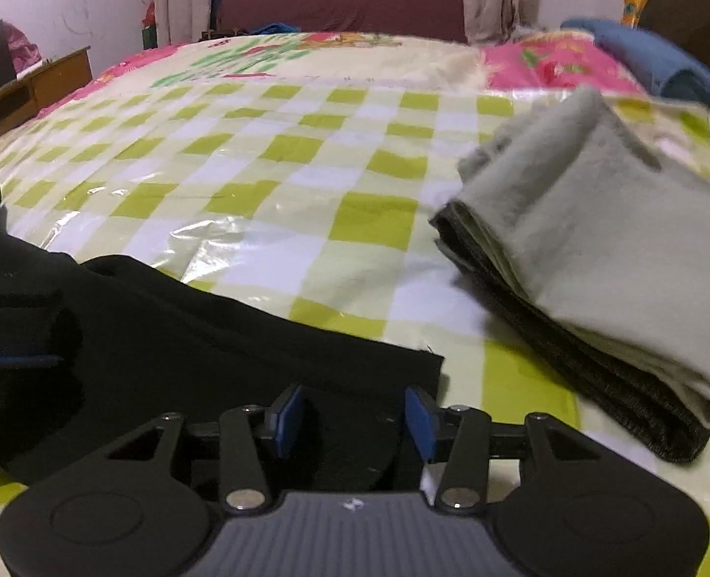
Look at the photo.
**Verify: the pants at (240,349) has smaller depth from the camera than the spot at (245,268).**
yep

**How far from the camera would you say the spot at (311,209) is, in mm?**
240 millimetres

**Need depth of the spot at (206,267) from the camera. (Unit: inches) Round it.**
8 inches

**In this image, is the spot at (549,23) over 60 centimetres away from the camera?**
yep

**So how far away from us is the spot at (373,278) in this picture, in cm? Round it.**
20 centimetres

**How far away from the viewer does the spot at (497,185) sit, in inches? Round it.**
6 inches

